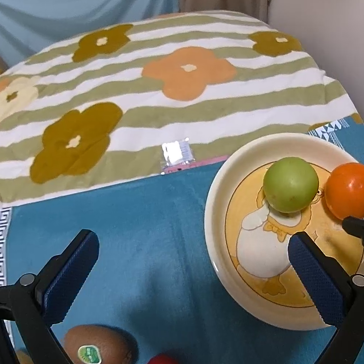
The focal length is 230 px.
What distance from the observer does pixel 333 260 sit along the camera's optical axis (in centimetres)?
7.5

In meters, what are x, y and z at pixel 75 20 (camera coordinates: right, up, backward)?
(-0.646, 0.926, -0.952)

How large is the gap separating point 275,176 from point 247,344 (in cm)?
15.6

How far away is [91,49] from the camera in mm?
761

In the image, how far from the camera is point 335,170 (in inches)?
7.15

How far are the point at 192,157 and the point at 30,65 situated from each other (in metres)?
0.910

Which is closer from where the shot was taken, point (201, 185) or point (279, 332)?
point (279, 332)

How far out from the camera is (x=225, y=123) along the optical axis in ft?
1.738

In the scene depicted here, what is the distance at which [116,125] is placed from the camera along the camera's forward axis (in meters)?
0.535

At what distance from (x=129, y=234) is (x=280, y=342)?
18.2 centimetres

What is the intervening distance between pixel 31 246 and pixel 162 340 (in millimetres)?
179

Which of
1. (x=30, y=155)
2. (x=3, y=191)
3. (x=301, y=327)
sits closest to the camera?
(x=301, y=327)

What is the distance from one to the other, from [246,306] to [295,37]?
47.00 inches

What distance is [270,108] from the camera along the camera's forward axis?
531mm

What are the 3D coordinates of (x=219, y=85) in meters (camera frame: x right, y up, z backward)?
(0.105, 0.277, -0.597)

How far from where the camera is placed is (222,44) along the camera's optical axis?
0.698 m

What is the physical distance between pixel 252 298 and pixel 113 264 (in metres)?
0.132

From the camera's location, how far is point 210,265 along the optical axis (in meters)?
0.197

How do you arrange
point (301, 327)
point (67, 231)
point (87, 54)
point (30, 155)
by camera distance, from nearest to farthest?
point (301, 327) → point (67, 231) → point (30, 155) → point (87, 54)

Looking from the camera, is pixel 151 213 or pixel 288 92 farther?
pixel 288 92

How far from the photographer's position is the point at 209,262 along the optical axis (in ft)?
0.649

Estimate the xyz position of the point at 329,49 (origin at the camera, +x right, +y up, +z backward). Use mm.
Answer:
(620, 555, -675)
